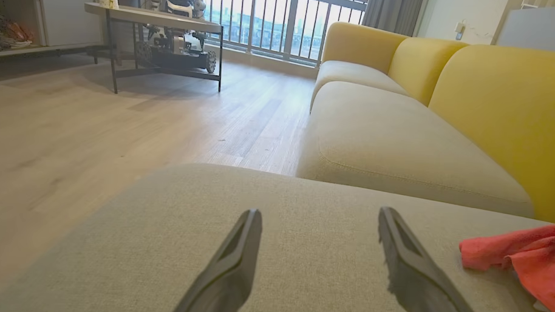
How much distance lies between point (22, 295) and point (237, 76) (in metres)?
2.96

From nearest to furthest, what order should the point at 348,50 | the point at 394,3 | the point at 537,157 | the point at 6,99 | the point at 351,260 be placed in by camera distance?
the point at 351,260, the point at 537,157, the point at 6,99, the point at 348,50, the point at 394,3

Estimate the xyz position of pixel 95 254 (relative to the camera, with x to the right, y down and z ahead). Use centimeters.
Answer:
(-16.7, 9.2, 28.7)

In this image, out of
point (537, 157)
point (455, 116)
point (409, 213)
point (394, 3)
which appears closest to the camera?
point (409, 213)

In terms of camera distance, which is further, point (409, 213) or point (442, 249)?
point (409, 213)

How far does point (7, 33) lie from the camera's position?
1967mm

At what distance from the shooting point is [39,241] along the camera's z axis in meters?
0.79

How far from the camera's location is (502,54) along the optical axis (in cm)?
104.7

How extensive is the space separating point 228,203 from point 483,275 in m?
0.30

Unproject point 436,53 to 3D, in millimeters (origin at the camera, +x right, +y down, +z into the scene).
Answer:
(892, -581, 1629)

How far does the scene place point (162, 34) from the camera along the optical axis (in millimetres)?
2821

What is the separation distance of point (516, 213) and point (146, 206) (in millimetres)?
748

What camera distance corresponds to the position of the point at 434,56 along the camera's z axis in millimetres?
1637

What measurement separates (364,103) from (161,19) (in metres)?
1.30

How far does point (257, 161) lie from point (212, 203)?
1.00 meters

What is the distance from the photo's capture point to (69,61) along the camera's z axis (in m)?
2.52

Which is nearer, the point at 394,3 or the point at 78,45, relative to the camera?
the point at 78,45

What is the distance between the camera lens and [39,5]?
6.510ft

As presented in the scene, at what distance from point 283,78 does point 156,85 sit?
151.1cm

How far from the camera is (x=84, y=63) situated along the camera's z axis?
2533 millimetres

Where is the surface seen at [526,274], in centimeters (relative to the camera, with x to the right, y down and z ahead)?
(23.3, 10.9, 23.7)

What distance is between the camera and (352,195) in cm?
43.1

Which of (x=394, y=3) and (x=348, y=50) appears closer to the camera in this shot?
(x=348, y=50)
